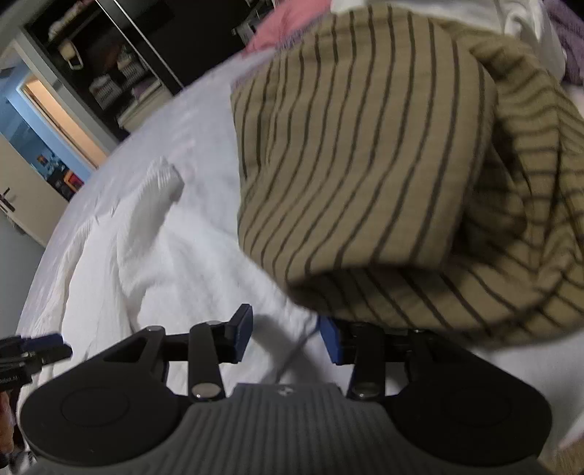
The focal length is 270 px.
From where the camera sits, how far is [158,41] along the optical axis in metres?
1.610

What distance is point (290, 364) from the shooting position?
159mm

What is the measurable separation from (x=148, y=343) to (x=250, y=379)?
0.347 ft

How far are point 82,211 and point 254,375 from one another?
3.218 ft

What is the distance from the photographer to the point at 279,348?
0.556 feet

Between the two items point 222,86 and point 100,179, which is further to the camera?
point 100,179

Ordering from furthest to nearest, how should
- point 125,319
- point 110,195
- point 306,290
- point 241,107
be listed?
point 110,195, point 125,319, point 241,107, point 306,290

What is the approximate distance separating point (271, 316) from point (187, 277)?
0.367 ft

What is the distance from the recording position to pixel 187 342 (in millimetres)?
86

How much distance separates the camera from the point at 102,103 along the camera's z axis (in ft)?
6.115

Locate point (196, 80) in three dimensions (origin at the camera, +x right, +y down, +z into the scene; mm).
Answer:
(-806, -1455, 1961)

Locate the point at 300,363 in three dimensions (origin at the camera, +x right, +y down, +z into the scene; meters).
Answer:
(0.007, 0.070, 0.157)

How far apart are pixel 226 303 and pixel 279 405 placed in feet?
0.542

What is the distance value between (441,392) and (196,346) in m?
0.072

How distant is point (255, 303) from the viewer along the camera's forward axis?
0.654 ft

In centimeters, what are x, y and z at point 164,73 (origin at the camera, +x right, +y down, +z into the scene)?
(-108.1, -150.8, 182.9)

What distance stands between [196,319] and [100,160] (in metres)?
4.090

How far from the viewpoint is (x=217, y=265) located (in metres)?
0.243

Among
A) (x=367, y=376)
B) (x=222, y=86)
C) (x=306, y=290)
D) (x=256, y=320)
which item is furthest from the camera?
(x=222, y=86)

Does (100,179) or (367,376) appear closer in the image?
(367,376)

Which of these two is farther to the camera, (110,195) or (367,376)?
(110,195)

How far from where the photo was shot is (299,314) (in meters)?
0.177

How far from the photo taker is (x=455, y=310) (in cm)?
9.1
